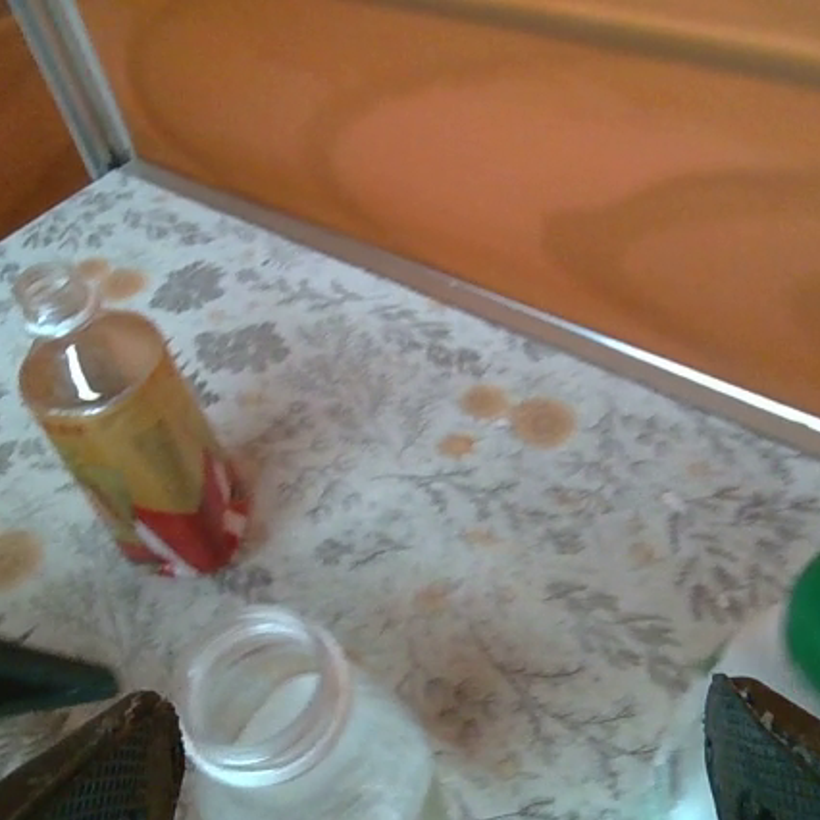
Which way should the camera pan to bring the amber bottle at x=126, y=434 to the middle of the frame: right or left?
left
Counting everything to the gripper's right as seen by the camera, is the amber bottle at x=126, y=434 one of the things counted?
no
